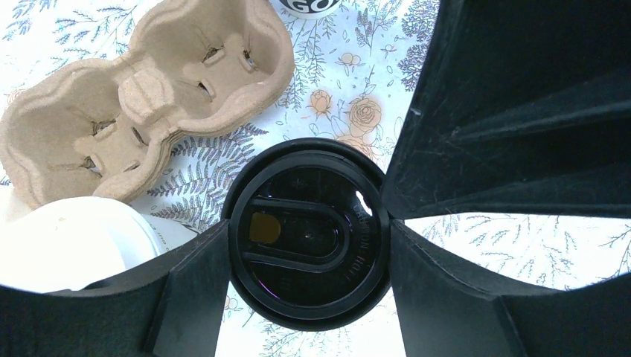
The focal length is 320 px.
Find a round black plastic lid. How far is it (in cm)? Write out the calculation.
Location: (305, 212)
Endpoints: (295, 139), (321, 330)
Size in pixels = sqrt((321 - 295)^2 + (330 - 139)^2) = 193 px
True size ≈ 8.6 cm
Depth = focal length * true size / size in pixels = 320 * 8.6 / 193 = 14.3 cm
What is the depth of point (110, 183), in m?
0.21
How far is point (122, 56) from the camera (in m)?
0.23
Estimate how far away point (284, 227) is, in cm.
14.2
